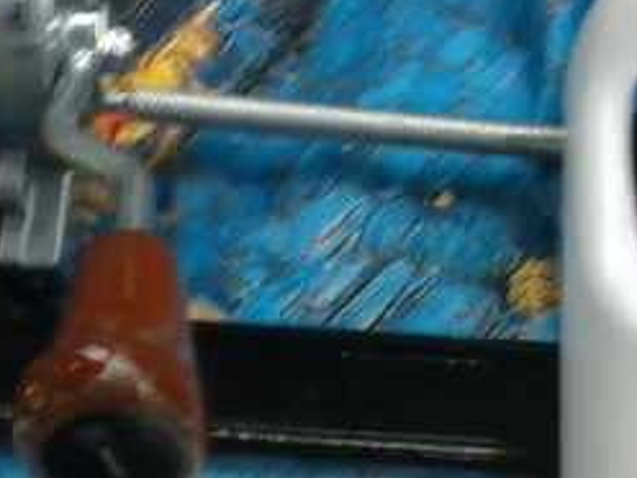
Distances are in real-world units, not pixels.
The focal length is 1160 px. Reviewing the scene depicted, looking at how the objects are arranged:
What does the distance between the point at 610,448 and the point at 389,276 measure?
0.121 meters

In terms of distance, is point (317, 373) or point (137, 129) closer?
point (317, 373)

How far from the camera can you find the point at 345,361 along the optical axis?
41.4 centimetres

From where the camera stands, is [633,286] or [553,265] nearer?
[633,286]

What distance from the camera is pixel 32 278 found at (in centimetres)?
41.9

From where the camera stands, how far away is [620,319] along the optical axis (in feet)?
1.165

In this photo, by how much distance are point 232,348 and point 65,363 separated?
0.168 meters

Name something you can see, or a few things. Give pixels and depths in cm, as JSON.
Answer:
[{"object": "long plain rod", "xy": [345, 124], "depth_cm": 43.7}]

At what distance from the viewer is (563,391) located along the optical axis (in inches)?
14.66

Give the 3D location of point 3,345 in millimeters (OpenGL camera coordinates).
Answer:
(-114, -39, -413)

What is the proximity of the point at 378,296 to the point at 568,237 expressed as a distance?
0.086 meters

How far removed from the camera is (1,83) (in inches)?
14.93

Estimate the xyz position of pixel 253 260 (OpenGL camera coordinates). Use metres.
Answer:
(-0.025, -0.008, -0.443)

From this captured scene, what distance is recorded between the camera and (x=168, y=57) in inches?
18.60

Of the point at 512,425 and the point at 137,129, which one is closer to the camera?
the point at 512,425

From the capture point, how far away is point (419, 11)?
484 mm

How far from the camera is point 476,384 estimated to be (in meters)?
0.412

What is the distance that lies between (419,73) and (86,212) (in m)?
0.146
